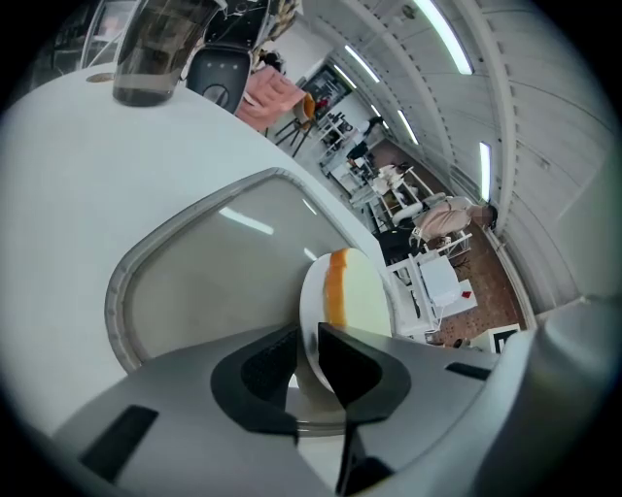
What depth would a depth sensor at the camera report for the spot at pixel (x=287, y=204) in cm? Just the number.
17.3

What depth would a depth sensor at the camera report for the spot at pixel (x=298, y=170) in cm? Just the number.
25.0

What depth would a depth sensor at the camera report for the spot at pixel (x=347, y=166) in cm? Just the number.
303.2

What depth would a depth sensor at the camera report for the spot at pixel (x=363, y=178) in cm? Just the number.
323.6

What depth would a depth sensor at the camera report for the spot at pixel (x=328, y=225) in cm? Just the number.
22.8

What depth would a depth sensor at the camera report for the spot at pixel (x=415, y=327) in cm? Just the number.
82.9

